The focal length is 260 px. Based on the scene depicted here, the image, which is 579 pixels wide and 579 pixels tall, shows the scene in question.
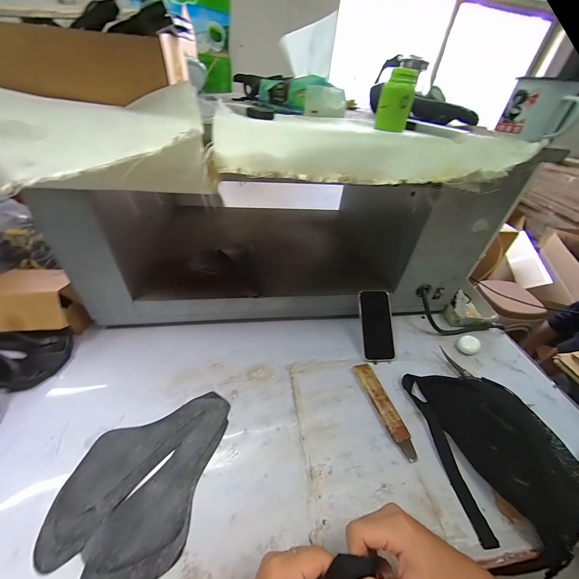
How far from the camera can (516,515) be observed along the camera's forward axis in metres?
0.383

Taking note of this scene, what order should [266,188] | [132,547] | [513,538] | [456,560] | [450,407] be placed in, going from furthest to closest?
[266,188]
[450,407]
[513,538]
[132,547]
[456,560]

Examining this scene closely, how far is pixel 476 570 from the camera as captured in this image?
0.894ft

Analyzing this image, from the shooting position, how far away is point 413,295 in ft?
2.193

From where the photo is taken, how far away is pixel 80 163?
12.15 inches

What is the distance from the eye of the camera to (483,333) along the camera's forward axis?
2.169ft

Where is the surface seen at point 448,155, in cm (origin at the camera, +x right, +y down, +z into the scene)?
(24.7, -20.6, 39.8)

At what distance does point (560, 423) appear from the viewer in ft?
1.644

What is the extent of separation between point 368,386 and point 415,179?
1.273ft

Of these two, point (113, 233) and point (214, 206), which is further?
point (214, 206)

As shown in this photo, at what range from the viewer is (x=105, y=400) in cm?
48.2

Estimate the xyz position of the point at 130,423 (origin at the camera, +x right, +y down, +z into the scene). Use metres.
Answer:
(-0.273, 0.231, 0.452)

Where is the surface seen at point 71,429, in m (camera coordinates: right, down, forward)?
(-0.366, 0.236, 0.442)

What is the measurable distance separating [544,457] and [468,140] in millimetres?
501

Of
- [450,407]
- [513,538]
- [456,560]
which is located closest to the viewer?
[456,560]

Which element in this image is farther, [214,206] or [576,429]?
[214,206]

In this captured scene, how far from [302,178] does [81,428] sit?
0.545 metres

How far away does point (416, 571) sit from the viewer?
0.247m

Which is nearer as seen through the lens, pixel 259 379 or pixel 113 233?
pixel 113 233

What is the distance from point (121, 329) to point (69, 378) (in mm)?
133

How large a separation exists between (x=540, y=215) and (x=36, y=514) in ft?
9.774

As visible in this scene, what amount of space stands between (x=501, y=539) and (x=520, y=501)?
0.194 feet

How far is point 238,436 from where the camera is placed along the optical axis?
452 millimetres
